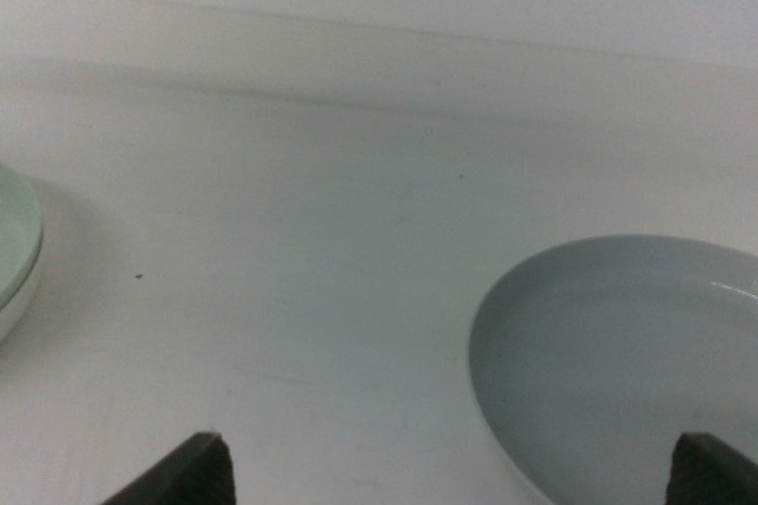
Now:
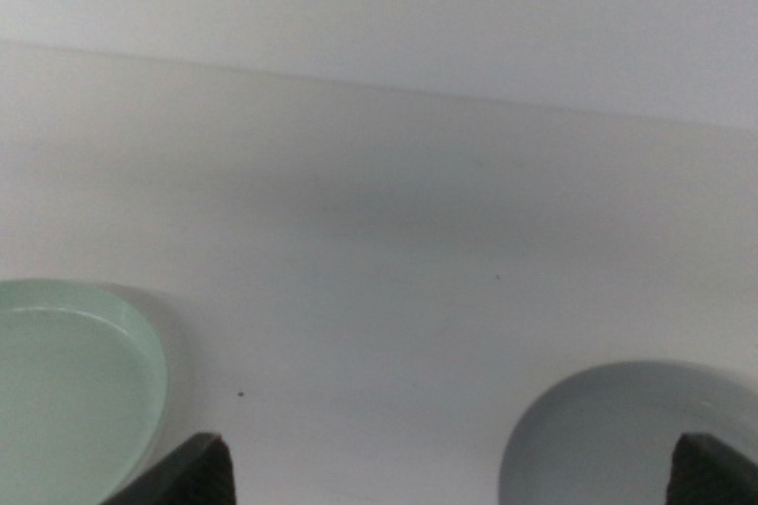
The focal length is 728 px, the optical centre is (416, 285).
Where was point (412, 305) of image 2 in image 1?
[360, 199]
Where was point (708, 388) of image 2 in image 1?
[718, 264]
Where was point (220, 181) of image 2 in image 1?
[140, 89]
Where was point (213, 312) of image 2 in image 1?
[117, 199]
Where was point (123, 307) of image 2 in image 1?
[2, 184]
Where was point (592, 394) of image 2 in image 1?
[579, 273]
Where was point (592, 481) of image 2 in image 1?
[585, 360]
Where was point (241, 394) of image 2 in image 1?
[141, 276]
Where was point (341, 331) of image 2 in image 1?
[273, 219]
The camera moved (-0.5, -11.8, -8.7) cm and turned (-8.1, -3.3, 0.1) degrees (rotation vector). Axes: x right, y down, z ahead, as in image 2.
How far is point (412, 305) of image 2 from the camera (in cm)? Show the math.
Same point in image 1: (360, 199)
Lens distortion: small
Without the rotation = (360, 199) rotated by (8.1, 3.3, -0.1) degrees = (401, 93)
Disparity in y = 93 - 305 = -212 px
Pixels from centre = 93 - 285 = -192 px
Depth = (focal length * move down - pixels from centre * move ahead) / disparity = (728 * (-11.8) - (-192) * (-8.7)) / (-212) = (-8590.4 - 1670.4) / (-212) = -10260.8 / (-212) = 48.4 cm
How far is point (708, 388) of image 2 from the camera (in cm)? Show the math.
Same point in image 1: (718, 264)
Lens distortion: small
Without the rotation = (718, 264) rotated by (8.1, 3.3, -0.1) degrees = (773, 157)
Disparity in y = 157 - 388 = -231 px
Pixels from centre = 157 - 285 = -128 px
Depth = (focal length * move down - pixels from centre * move ahead) / disparity = (728 * (-11.8) - (-128) * (-8.7)) / (-231) = (-8590.4 - 1113.6) / (-231) = -9704 / (-231) = 42.0 cm
